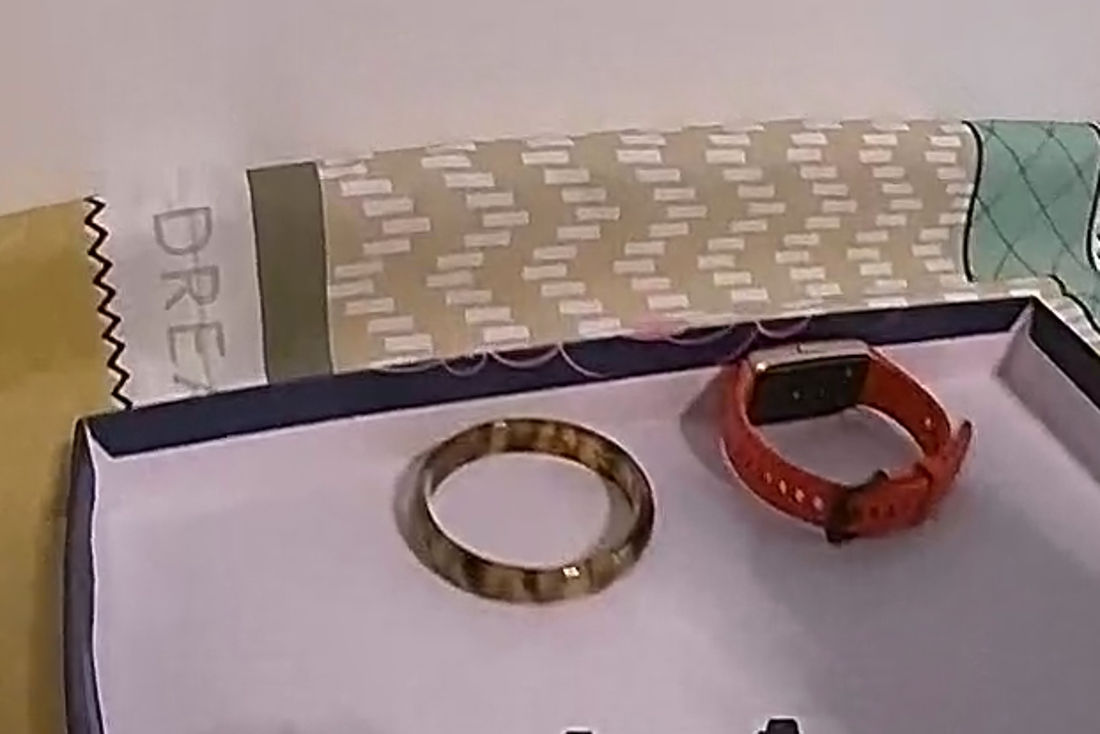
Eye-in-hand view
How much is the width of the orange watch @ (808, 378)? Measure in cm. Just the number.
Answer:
6.9
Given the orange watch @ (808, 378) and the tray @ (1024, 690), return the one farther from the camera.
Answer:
orange watch
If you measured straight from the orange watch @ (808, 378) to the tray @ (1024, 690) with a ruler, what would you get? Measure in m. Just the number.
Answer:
0.110
